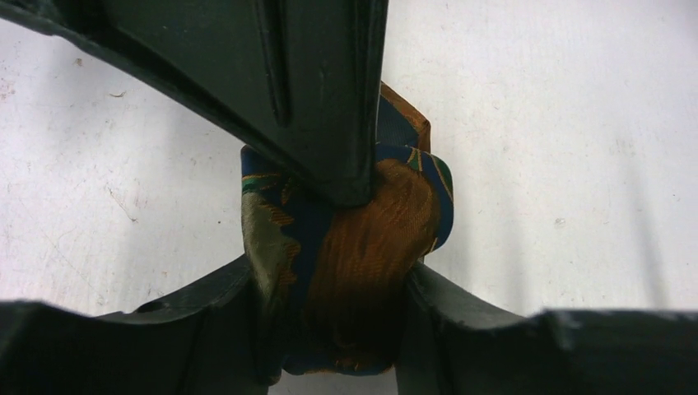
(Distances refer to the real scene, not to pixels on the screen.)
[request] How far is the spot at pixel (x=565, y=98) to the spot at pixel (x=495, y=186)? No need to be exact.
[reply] Around 6 centimetres, point to point.
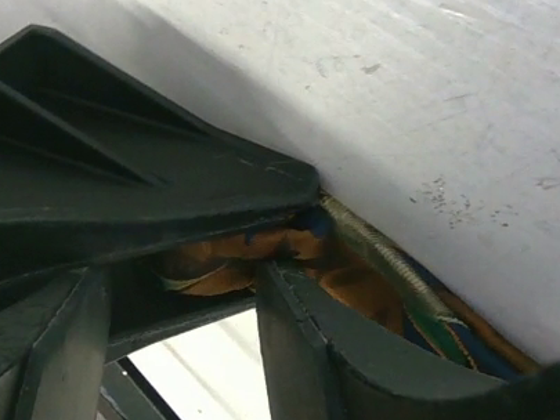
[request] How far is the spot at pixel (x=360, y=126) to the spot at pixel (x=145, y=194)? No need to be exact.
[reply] Around 5 centimetres, point to point.
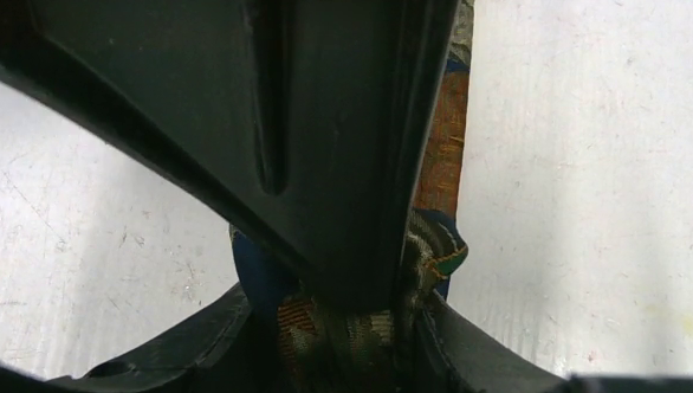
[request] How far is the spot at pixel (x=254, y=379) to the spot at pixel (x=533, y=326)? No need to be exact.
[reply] Around 9 centimetres, point to point.
